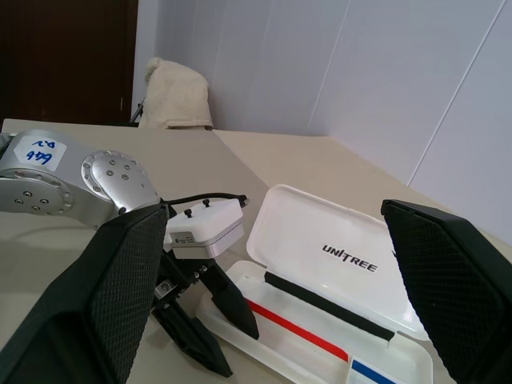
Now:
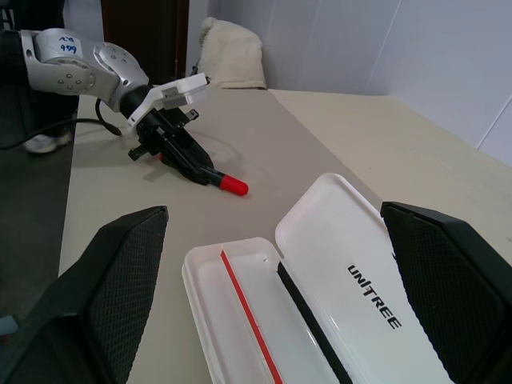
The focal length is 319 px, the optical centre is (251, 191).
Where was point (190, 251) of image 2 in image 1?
hidden
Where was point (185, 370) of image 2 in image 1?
out of view
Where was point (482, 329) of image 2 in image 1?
on the gripper
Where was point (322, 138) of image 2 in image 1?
[267, 179]
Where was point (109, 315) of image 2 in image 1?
on the gripper
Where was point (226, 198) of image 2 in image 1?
hidden
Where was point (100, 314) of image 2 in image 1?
on the gripper
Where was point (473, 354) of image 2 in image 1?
on the gripper
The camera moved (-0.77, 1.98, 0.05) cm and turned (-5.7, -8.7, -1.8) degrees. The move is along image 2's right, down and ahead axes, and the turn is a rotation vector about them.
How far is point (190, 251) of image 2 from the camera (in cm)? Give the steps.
Same point in image 1: hidden, so can't triangulate
Depth ≈ 29.3 cm
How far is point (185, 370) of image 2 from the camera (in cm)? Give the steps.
Same point in image 1: out of view, so can't triangulate
Depth ≈ 21.8 cm
